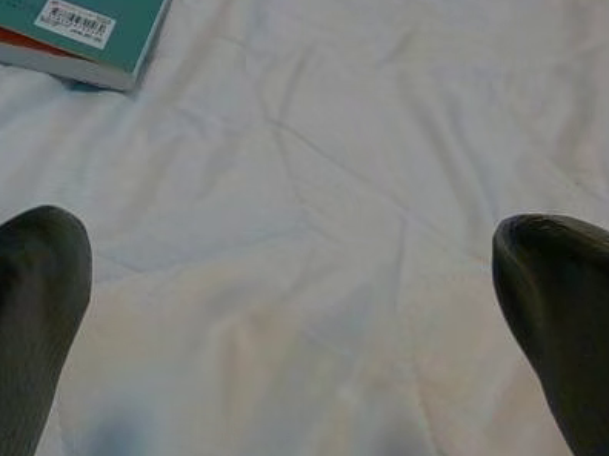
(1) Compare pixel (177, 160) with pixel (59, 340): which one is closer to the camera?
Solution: pixel (59, 340)
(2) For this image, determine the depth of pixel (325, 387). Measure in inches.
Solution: 7.7
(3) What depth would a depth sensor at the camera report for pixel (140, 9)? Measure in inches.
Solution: 10.4
